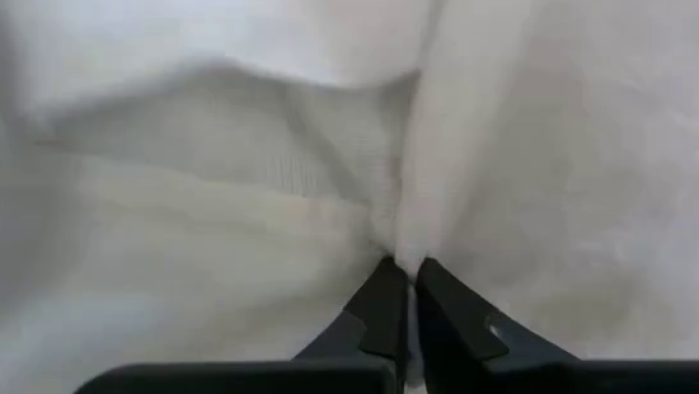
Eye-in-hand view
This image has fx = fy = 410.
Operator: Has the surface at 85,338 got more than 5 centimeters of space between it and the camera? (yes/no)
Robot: yes
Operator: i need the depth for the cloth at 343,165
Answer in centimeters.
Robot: ~10.5 centimeters
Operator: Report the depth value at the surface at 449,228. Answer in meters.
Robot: ~0.109 meters
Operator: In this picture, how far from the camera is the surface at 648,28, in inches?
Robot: ~3.9 inches
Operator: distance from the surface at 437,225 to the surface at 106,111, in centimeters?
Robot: ~8.5 centimeters
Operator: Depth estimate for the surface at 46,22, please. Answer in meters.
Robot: ~0.094 meters
